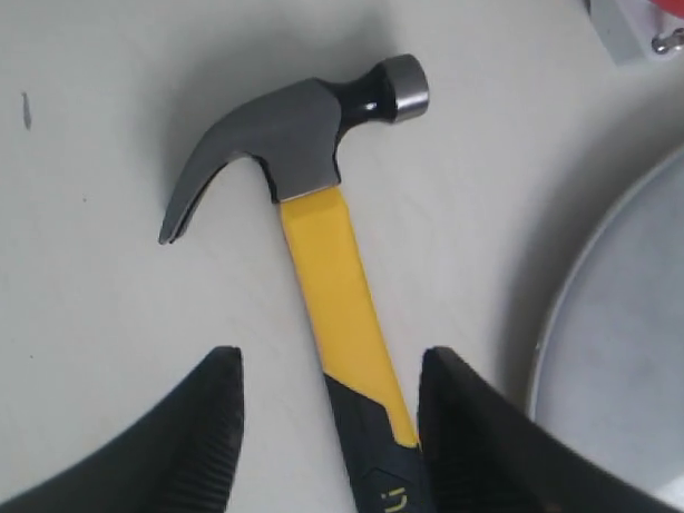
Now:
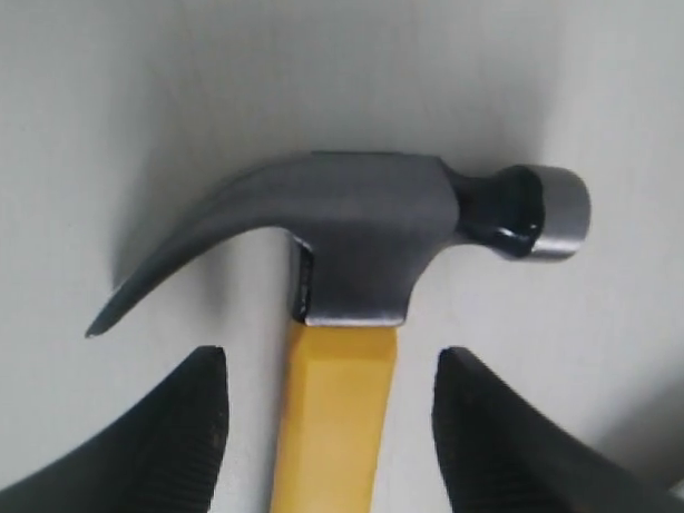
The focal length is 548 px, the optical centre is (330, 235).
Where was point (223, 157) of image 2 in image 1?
[208, 136]
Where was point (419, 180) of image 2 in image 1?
[308, 95]
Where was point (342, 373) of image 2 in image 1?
[314, 225]
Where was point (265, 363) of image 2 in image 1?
[284, 251]
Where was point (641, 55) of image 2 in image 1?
out of view
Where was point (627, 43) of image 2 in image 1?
out of view
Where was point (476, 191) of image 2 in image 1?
[348, 89]
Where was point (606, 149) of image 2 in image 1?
[449, 33]
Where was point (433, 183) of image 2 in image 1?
[317, 93]
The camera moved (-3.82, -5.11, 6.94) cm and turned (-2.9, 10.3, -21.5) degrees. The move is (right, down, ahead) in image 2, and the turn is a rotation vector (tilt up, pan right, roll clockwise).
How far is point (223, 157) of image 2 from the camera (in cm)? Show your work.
Same point in image 1: (208, 136)
Lens distortion: small
With the camera's turn undone = (208, 136) rotated by (2.9, -10.3, 21.5) degrees = (154, 42)
Disparity in y = 42 - 157 = -115 px
Pixels from centre = 42 - 235 = -193 px
Depth = (focal length * move down - pixels from centre * move ahead) / disparity = (548 * (-5.11) - (-193) * 6.94) / (-115) = (-2800.28 - (-1339.42)) / (-115) = -1460.86 / (-115) = 12.7 cm
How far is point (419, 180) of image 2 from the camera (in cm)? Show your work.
Same point in image 1: (308, 95)
Lens distortion: small
With the camera's turn undone = (308, 95) rotated by (2.9, -10.3, 21.5) degrees = (269, 46)
Disparity in x = 269 - 419 = -150 px
Pixels from centre = 269 - 330 = -61 px
Depth = (focal length * move right - pixels from centre * move ahead) / disparity = (548 * (-3.82) - (-61) * 6.94) / (-150) = (-2093.36 - (-423.34)) / (-150) = -1670.02 / (-150) = 11.1 cm
